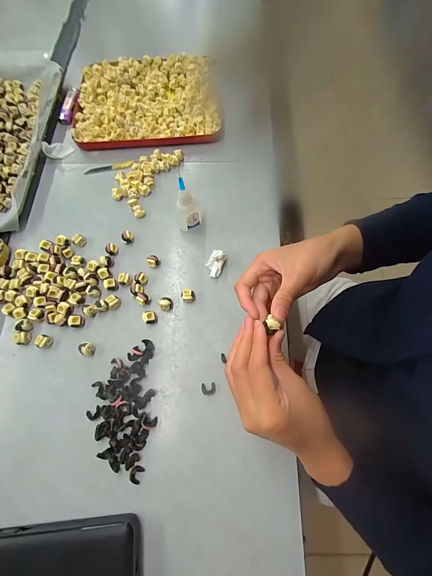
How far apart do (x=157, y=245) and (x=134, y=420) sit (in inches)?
8.78

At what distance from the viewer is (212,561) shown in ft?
0.823

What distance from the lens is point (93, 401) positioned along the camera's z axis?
297 mm

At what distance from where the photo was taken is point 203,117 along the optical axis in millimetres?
432

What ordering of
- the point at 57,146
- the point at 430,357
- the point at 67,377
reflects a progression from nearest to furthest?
the point at 430,357
the point at 67,377
the point at 57,146

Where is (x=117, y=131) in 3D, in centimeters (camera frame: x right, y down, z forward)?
(-15.7, -24.9, 41.6)

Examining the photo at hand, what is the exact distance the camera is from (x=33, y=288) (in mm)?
339

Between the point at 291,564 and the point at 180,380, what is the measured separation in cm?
20.1

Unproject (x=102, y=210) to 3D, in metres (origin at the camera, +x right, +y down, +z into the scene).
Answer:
(-0.170, -0.116, 0.390)

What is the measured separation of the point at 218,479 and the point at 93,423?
14.8 cm

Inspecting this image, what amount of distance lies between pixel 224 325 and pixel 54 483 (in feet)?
0.808

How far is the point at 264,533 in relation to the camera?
25.8cm

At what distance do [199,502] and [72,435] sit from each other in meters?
0.155

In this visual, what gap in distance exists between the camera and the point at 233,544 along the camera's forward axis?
256 mm

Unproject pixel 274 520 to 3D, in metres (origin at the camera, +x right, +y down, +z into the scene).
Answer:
(0.059, 0.233, 0.261)

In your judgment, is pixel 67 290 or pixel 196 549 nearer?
pixel 196 549

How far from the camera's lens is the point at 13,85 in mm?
474

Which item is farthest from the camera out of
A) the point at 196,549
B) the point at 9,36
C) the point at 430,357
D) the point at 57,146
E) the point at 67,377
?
the point at 9,36

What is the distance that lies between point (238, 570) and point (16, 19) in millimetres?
1117

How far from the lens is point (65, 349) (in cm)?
32.0

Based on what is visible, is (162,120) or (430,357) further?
(162,120)

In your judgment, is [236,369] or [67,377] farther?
[67,377]

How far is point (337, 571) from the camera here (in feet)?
2.181
